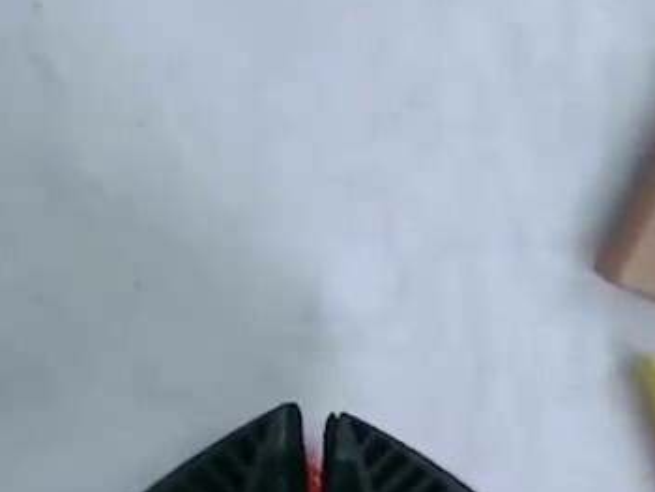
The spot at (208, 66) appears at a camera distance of 4.8 inches.
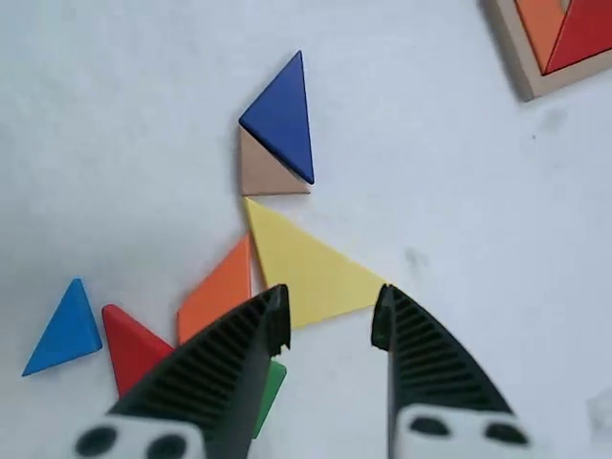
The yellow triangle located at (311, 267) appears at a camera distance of 8.0 inches.
